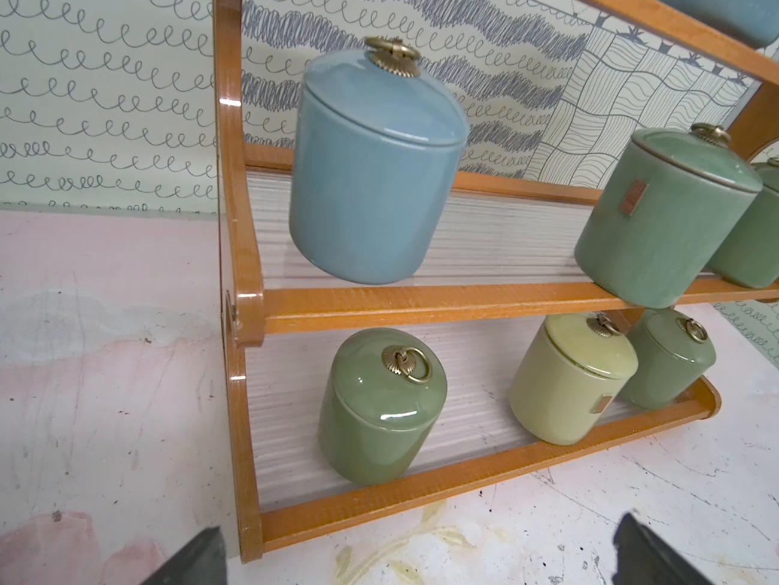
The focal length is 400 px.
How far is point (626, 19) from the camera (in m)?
0.180
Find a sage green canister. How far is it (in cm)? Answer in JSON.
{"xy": [382, 409], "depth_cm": 23.1}
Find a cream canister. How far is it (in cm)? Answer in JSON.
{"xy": [571, 376], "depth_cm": 30.7}
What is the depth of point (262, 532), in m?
0.236
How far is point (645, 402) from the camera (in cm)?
41.4
